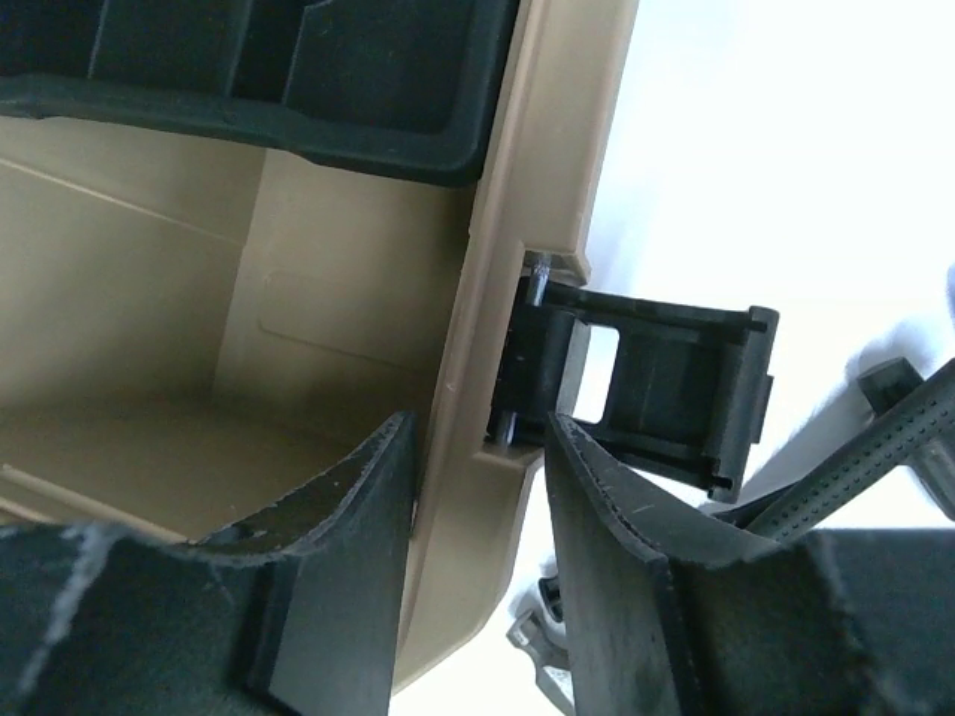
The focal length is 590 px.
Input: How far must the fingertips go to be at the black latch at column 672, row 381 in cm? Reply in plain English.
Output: The black latch at column 672, row 381 sits 5.2 centimetres from the gripper's fingertips.
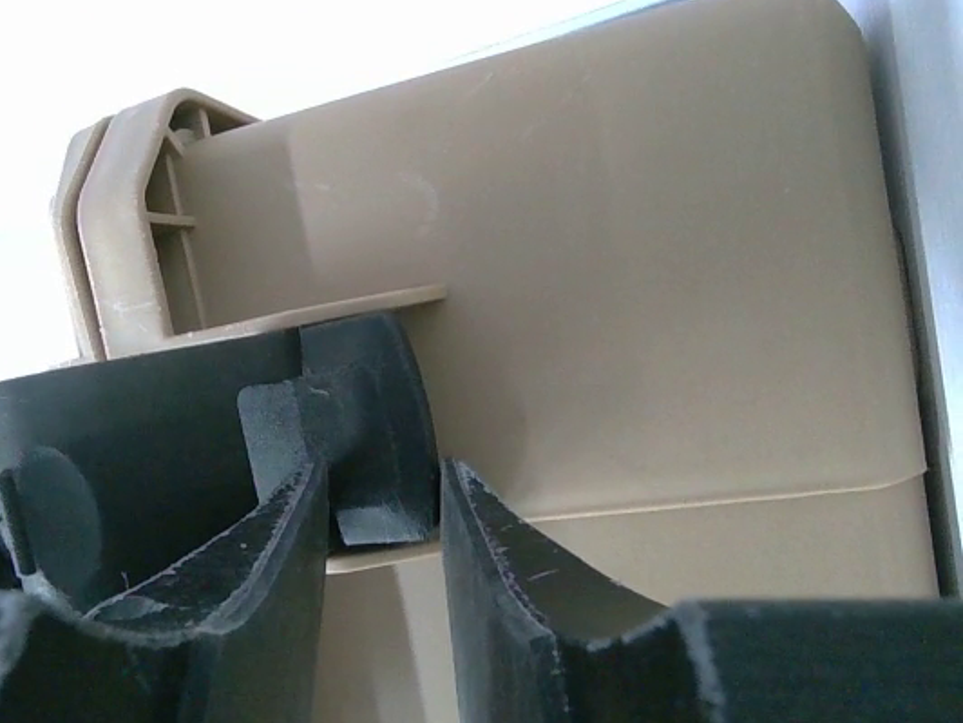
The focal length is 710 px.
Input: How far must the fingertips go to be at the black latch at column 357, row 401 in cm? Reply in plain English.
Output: The black latch at column 357, row 401 sits 1.7 centimetres from the gripper's fingertips.
